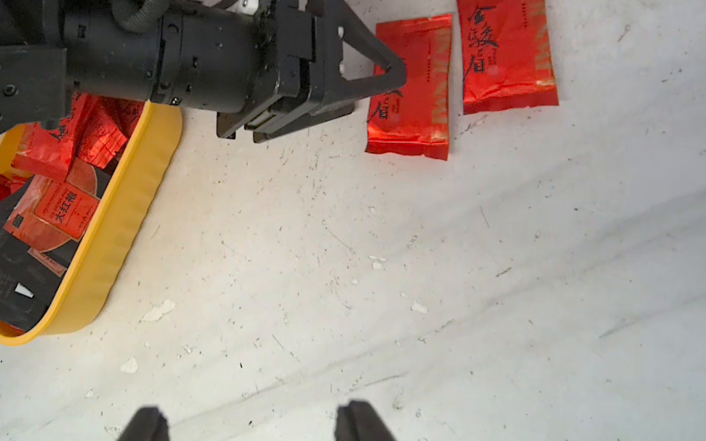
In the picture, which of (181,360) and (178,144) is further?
(178,144)

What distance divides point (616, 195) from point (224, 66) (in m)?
0.236

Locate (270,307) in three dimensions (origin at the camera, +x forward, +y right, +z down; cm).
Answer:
(34.3, -6.3, 5.9)

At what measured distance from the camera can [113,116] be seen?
14.53 inches

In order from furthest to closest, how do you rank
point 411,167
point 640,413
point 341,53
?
point 411,167 > point 640,413 > point 341,53

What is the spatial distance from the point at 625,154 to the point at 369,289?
16.8 cm

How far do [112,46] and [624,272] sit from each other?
29.8cm

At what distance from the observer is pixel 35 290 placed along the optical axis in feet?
1.089

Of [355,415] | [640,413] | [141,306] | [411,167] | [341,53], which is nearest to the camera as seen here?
[355,415]

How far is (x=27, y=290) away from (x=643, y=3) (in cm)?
47.5

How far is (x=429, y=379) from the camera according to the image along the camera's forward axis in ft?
1.021

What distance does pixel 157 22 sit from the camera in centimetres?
21.3

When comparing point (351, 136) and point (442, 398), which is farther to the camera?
point (351, 136)

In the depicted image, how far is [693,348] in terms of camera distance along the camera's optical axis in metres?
0.288

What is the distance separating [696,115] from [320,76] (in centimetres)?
21.7

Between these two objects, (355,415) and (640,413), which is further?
(640,413)

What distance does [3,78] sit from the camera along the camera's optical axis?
160 millimetres

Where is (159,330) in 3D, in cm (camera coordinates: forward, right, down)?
(36.1, -15.8, 8.4)

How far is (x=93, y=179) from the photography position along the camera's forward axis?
14.00 inches

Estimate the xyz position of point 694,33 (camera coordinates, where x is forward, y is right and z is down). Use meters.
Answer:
(0.317, 0.197, -0.106)

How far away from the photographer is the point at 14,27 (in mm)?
158

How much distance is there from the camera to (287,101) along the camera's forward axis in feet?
0.833

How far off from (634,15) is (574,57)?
0.040 metres
